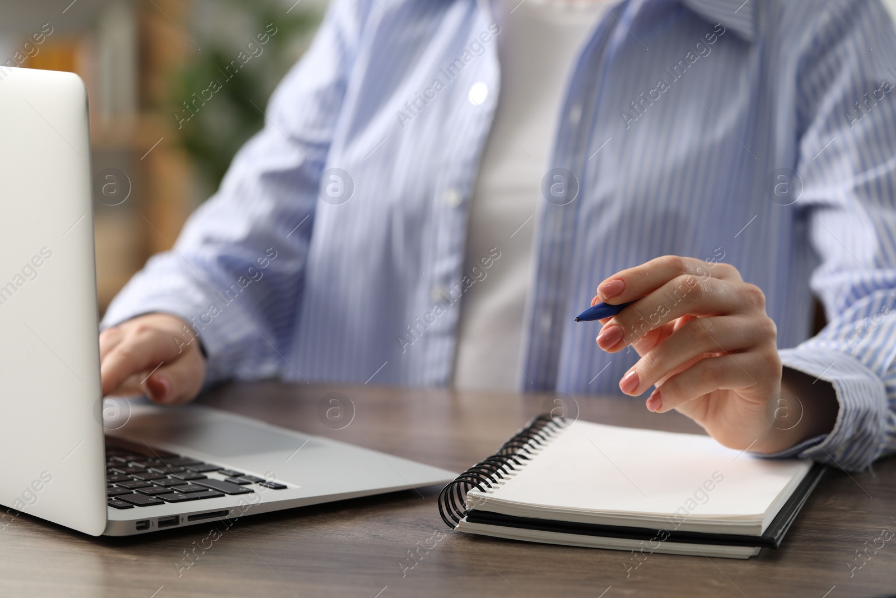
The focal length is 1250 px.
The range from the camera to the laptop keyboard is 57.4 cm.
The direct distance between the laptop keyboard located at <167, 477> and the blank white page located at <645, 478> works out to 21.8 cm.
Weighing the blank white page against the point at <89, 325> for camera distance, the nearer is the point at <89, 325>.
